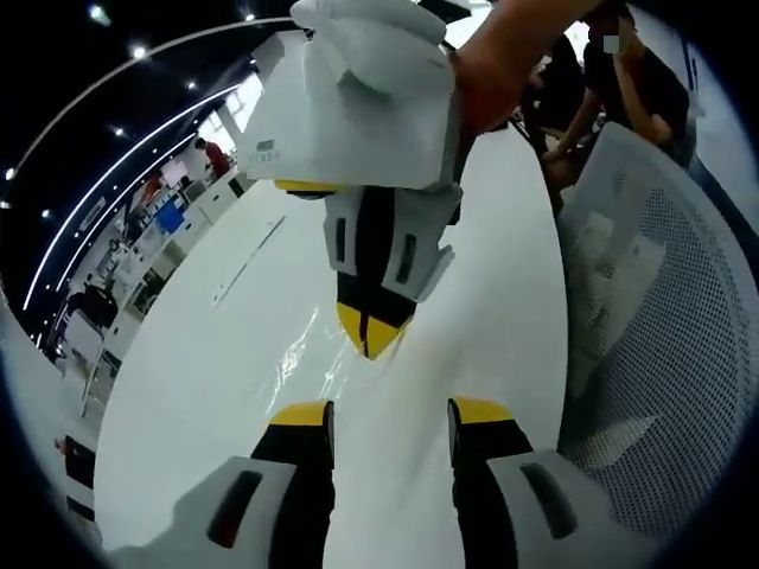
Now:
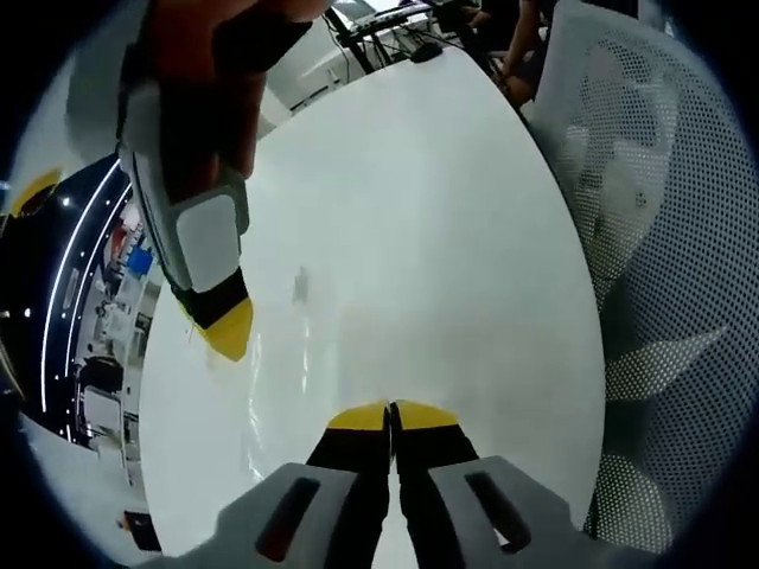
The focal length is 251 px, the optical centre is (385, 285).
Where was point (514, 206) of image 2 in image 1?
[526, 278]
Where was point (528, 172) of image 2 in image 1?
[544, 255]
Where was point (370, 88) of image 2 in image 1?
hidden
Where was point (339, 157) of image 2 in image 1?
hidden
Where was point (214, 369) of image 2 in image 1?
[238, 338]
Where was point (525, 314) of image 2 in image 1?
[515, 353]
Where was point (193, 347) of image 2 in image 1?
[218, 315]
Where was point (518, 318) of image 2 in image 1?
[510, 354]
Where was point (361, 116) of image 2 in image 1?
hidden
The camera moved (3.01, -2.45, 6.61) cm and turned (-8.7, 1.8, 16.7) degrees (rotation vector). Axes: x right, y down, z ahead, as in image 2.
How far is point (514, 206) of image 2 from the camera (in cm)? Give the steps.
In image 1: (526, 278)
Lens distortion: too large to triangulate
Depth by eye ≈ 18.1 cm
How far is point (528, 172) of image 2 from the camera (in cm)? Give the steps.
In image 1: (544, 255)
Lens distortion: too large to triangulate
Depth by eye ≈ 18.7 cm
